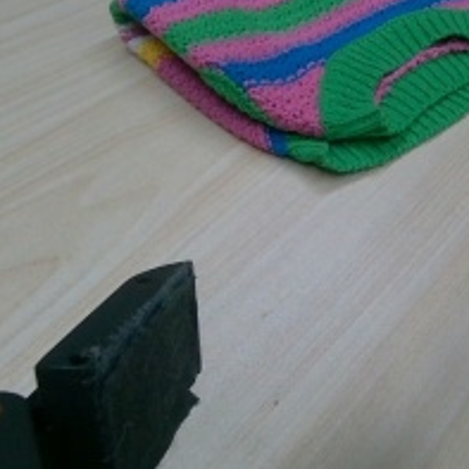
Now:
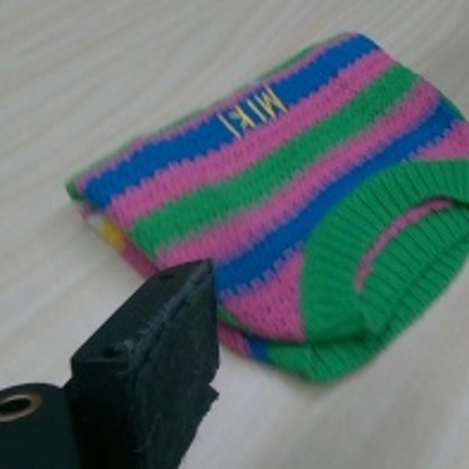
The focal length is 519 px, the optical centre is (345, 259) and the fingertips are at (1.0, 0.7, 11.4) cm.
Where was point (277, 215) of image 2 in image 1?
[301, 39]
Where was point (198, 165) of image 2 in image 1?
out of view
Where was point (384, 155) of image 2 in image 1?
[407, 3]
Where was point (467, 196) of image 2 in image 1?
out of view
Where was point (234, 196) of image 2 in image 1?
[262, 22]
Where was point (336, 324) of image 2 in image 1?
[353, 121]
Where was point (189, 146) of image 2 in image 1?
out of view
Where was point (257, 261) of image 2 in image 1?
[280, 67]
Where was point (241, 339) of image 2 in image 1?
[263, 133]
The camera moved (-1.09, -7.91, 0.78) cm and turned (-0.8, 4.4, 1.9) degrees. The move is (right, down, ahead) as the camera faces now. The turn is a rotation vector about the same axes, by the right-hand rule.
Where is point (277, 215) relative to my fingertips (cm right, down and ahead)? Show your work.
Match in image 1: (301, 39)
Lens distortion: small
With the camera's turn undone = (301, 39) rotated by (0.8, -4.4, -1.9) degrees = (253, 30)
Disparity in y = 30 − 215 = -185 px
Pixels from centre = 30 − 259 = -229 px
Depth = (focal length × move down − pixels from centre × move ahead) ÷ disparity = (519 × (-7.91) − (-229) × 0.78) ÷ (-185) = (-4105.29 − (-178.62)) ÷ (-185) = -3926.67 ÷ (-185) = 21.2 cm
Right of the camera = (x − centre x) × depth ÷ focal length = (277 − 345) × 21.2 ÷ 519 = -2.8 cm
Down from the camera = (y − centre y) × depth ÷ focal length = (215 − 259) × 21.2 ÷ 519 = -1.8 cm
Offset = (right, down, depth) − fingertips = (-2.8, -1.8, 21.2) − (1.0, 0.7, 11.4) = (-3.8, -2.5, 9.8) cm
Would closing now pinch that exact spot? no
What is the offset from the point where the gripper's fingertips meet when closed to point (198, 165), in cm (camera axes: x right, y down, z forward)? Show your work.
Match in image 1: out of view, so can't triangulate
Depth ≈ 21.2 cm
Right of the camera = (x − centre x) × depth ÷ focal length = (198 − 345) × 21.2 ÷ 519 = -6.0 cm
Down from the camera = (y − centre y) × depth ÷ focal length = (165 − 259) × 21.2 ÷ 519 = -3.8 cm
Offset = (right, down, depth) − fingertips = (-6.0, -3.8, 21.2) − (1.0, 0.7, 11.4) = (-7.0, -4.5, 9.8) cm
Would closing now pinch that exact spot? no
